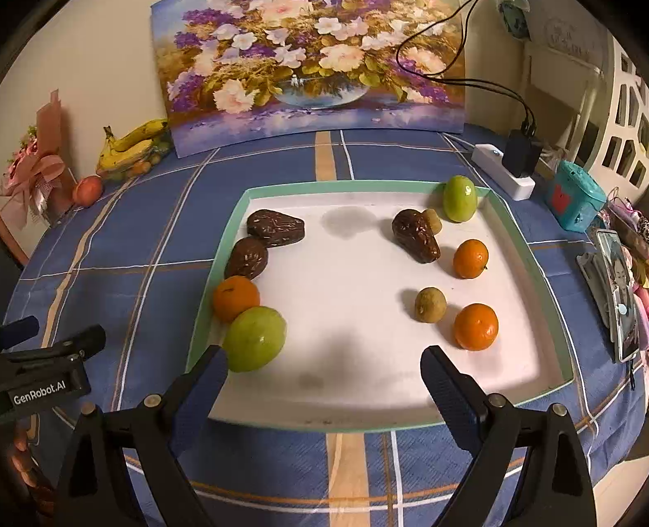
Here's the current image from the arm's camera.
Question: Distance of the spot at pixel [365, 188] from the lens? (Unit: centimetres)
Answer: 26.5 cm

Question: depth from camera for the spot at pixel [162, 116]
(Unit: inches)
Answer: 16.9 in

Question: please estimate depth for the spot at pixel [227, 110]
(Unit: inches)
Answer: 15.2 in

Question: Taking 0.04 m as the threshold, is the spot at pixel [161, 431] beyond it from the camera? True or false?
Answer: True

